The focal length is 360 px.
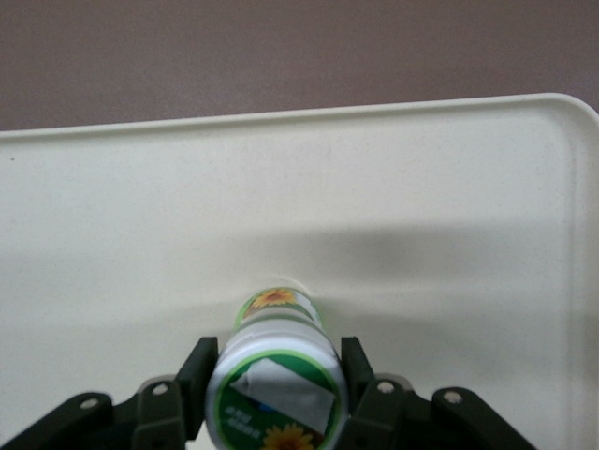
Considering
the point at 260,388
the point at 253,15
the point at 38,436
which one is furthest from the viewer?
the point at 253,15

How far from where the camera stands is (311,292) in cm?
21.3

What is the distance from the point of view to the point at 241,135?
0.205m

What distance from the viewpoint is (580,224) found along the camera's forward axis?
0.207m

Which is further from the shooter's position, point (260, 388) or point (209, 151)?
point (209, 151)

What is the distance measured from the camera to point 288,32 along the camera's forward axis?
0.656ft

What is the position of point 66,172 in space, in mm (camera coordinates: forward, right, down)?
(207, -137, -31)

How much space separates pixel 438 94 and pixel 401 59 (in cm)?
2.9

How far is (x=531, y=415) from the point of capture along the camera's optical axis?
21.9 cm

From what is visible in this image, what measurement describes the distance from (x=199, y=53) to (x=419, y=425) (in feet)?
0.670

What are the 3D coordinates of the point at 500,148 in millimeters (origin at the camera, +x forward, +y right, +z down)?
(203, 111, -44)

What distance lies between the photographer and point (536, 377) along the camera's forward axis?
0.216 meters

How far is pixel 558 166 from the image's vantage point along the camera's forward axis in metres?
0.204

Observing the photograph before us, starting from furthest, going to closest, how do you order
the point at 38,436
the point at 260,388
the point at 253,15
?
the point at 253,15, the point at 260,388, the point at 38,436

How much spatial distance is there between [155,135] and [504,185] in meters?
0.201

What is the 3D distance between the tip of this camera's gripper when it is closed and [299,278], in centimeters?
6.2

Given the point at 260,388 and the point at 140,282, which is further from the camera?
the point at 140,282

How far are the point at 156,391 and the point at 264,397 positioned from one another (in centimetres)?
4.1

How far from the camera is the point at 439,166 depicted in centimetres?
20.5

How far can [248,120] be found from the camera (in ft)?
0.657

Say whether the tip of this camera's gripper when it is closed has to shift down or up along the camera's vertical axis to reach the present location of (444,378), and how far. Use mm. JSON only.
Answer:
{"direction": "down", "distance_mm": 39}

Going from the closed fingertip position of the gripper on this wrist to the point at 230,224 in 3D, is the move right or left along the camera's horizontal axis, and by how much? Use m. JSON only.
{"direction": "left", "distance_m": 0.033}

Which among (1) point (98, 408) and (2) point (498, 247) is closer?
(1) point (98, 408)

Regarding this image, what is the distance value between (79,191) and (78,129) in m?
0.035

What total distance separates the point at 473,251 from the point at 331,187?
0.297ft

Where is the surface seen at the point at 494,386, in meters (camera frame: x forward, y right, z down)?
(0.217, 0.116, 0.098)

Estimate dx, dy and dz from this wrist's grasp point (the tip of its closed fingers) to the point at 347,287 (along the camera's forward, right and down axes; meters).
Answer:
(0.058, 0.036, -0.017)
